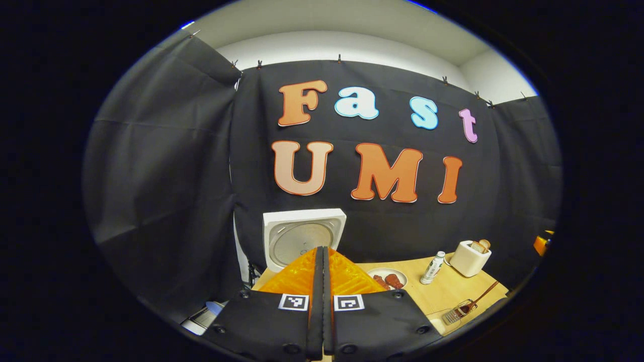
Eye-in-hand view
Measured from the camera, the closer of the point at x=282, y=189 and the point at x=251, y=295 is the point at x=251, y=295.
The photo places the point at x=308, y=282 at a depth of 8.4 cm.
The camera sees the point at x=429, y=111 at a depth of 69.2 cm.
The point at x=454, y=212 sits 71.8 cm from the camera.
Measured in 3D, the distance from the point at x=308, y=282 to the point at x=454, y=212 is 103.5 cm.
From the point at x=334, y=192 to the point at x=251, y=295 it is 74.2 cm.
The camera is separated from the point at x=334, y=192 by 79.2 cm.
